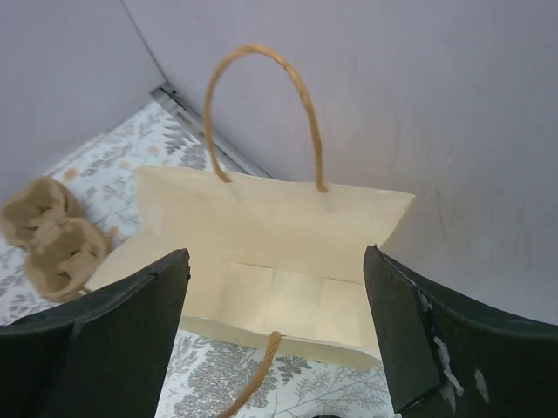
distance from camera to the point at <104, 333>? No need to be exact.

78 mm

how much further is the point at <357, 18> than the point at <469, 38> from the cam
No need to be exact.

47 mm

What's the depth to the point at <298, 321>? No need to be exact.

444 mm

